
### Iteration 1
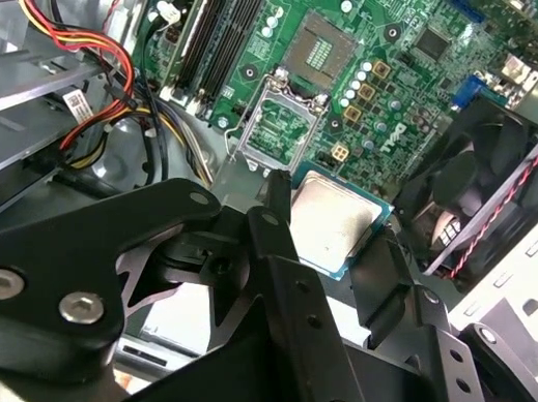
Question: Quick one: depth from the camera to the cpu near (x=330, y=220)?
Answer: Depth: 14.8 cm.

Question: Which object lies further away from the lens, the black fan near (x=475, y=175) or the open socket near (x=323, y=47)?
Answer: The open socket, it's more distant.


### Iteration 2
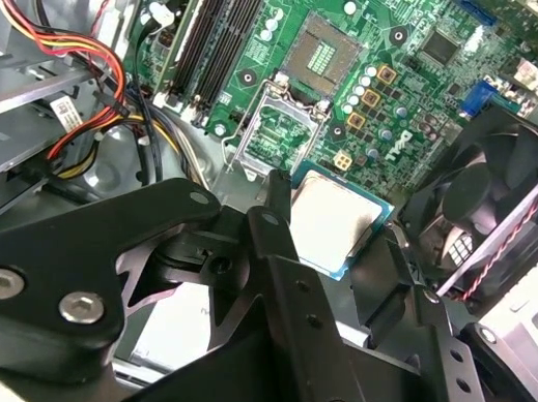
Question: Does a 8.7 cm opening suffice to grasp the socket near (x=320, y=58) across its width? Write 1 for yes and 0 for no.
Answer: 1

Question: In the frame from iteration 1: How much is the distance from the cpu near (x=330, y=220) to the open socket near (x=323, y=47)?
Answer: Best guess: 19.6 cm.

